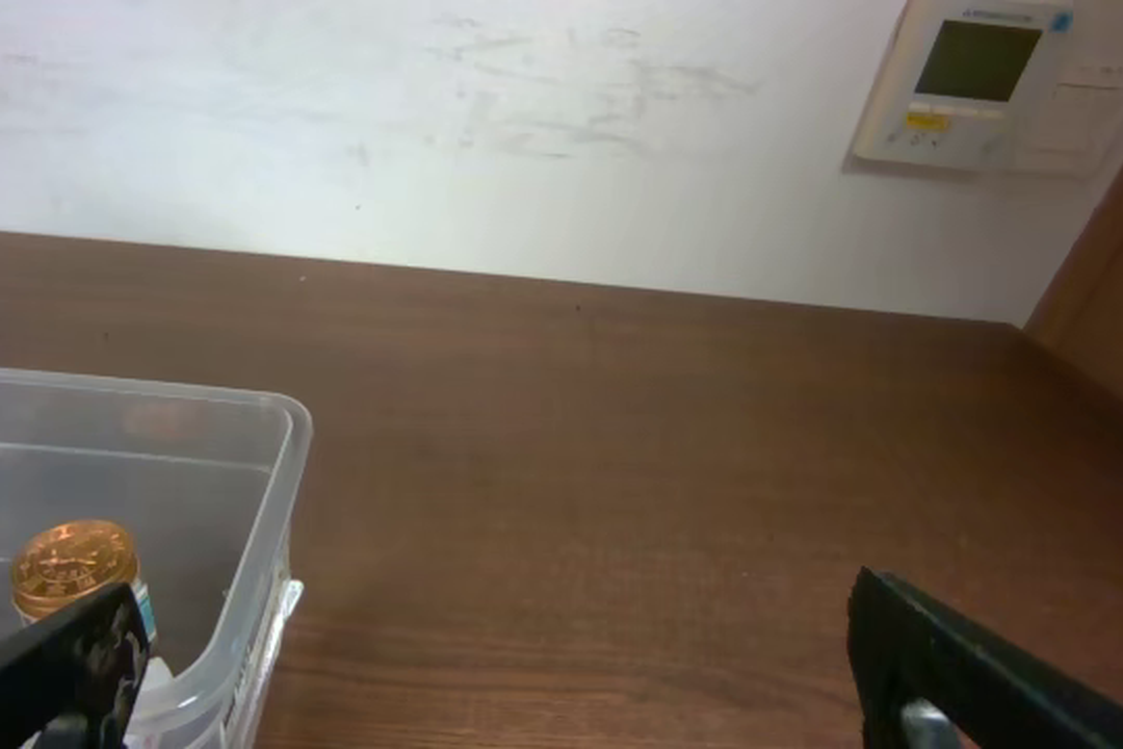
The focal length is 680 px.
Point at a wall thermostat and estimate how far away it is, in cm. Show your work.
Position in the image: (976, 59)
Edges: (882, 70), (1050, 88)
Span in the image = sqrt((1050 - 882)^2 + (88 - 70)^2) = 169 px
True span ≈ 13.7 cm
Distance from the camera = focal length * true span / span in the image = 680 * 13.7 / 169 = 55.1 cm
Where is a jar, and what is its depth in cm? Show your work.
Position in the image: (80, 558)
Edges: (14, 564), (143, 585)
Span in the image = sqrt((143 - 14)^2 + (585 - 564)^2) = 131 px
True span ≈ 4.4 cm
Distance from the camera = focal length * true span / span in the image = 680 * 4.4 / 131 = 22.8 cm
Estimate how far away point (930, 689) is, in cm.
7.3
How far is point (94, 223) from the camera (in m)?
0.60
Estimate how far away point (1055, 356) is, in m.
0.61
